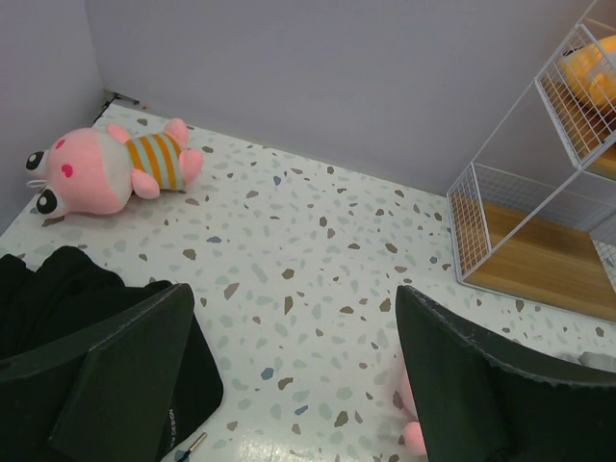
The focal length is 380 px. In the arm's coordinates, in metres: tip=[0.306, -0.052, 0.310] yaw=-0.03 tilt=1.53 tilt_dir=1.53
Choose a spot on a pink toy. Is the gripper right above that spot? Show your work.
Pink toy: at (416, 447)
Where the gripper would land: (232, 442)
Offset right in the image ≈ 0.189 m
Offset up in the image ≈ 0.000 m
Image right, in the arm's axes = (cos(yaw), sin(yaw)) = (cos(-0.03), sin(-0.03)) = (1.000, -0.030)
Image up, in the arm's axes = (-sin(yaw), cos(yaw)) = (0.030, 1.000)
Move = offset right × image right + offset up × image up = 0.189 × (1.000, -0.030) + 0.000 × (0.030, 1.000) = (0.189, -0.006) m
Goal = tip + move = (0.306, -0.052) + (0.189, -0.006) = (0.495, -0.058) m
Length of the move = √(0.189² + (-0.006)²) = 0.189 m
Lined up (within 0.02 m)? 0.189 ≥ 0.02, so no
